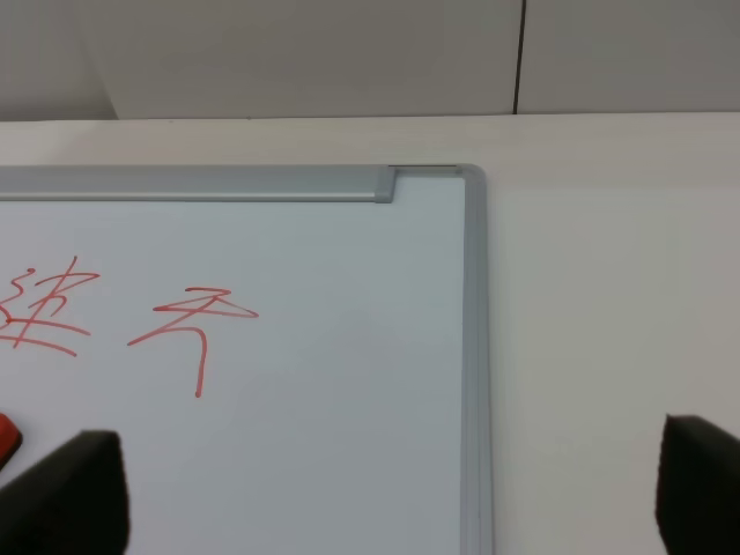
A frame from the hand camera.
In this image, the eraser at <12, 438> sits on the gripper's left.
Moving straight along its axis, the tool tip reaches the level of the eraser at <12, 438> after 26.6 centimeters.
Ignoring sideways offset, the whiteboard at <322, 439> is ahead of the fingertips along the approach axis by 25.6 centimeters.
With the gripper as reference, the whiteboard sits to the left.
